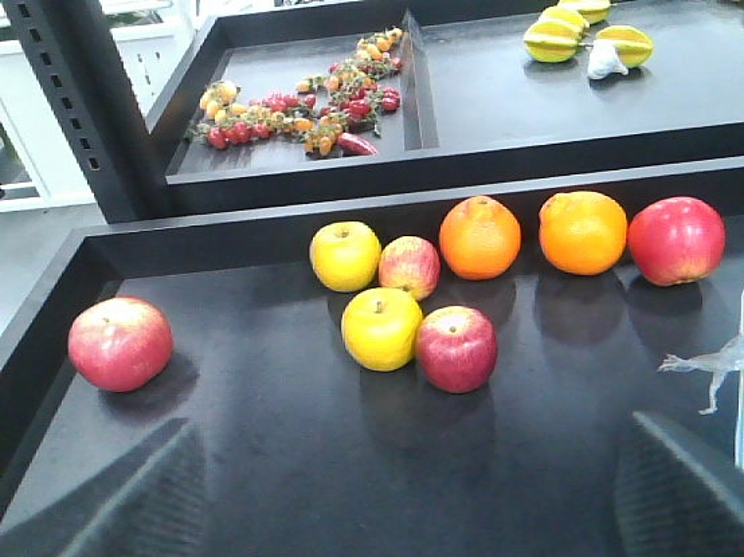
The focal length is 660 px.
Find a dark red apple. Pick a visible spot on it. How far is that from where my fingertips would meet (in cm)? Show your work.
Where the fingertips would meet: pixel (415, 458), depth ~ 12.0 cm
Dark red apple: pixel (121, 338), depth ~ 62.7 cm
Forward = object depth - fingertip depth = 62.7 - 12.0 = 50.7 cm
Right of the fingertips ~ -27.4 cm
Down from the fingertips ~ 1.3 cm
Total distance = sqrt(forward**2 + right**2 + down**2) = sqrt(50.7**2 + (-27.4)**2 + 1.3**2) = 57.6 cm
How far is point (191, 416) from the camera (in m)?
0.634
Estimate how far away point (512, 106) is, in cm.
108.2
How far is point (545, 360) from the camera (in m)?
0.648
